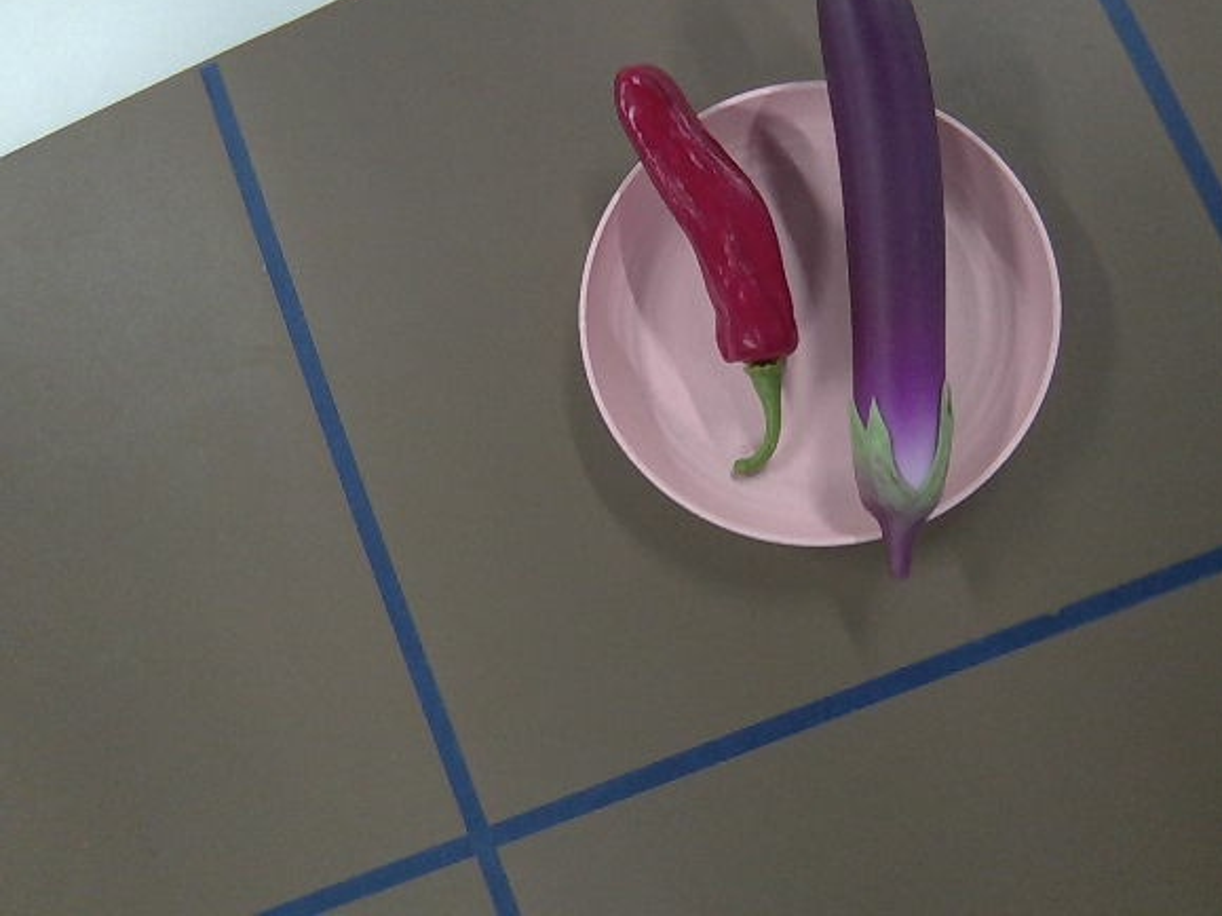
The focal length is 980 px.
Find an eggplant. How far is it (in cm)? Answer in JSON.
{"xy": [879, 87], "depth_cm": 37.9}
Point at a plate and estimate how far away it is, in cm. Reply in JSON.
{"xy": [678, 408], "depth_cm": 43.8}
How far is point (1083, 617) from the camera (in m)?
0.412
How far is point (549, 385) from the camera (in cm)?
45.5
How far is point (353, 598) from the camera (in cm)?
45.6
